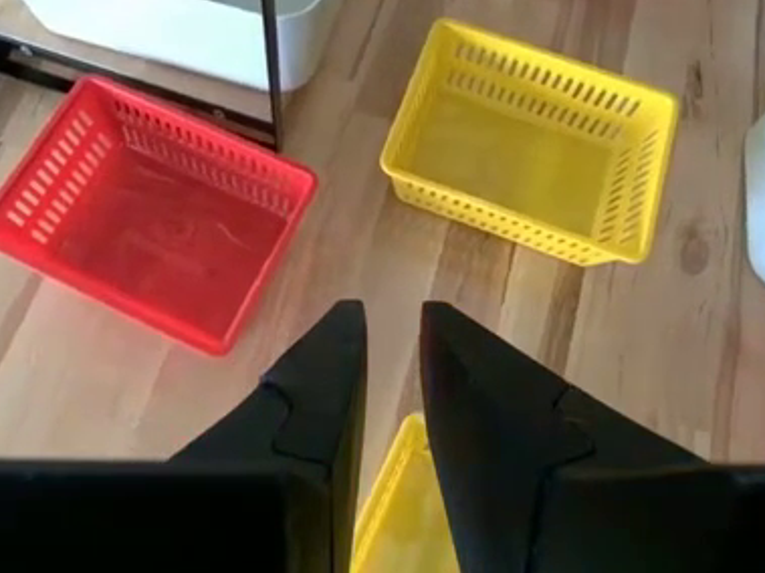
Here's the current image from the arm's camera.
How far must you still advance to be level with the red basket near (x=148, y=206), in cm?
about 29 cm
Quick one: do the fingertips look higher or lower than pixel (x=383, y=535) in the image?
higher
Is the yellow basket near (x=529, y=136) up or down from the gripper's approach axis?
down
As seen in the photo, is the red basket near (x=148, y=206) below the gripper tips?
no
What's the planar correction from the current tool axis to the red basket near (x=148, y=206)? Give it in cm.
left 13 cm / down 8 cm
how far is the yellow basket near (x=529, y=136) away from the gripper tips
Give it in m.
about 0.35 m
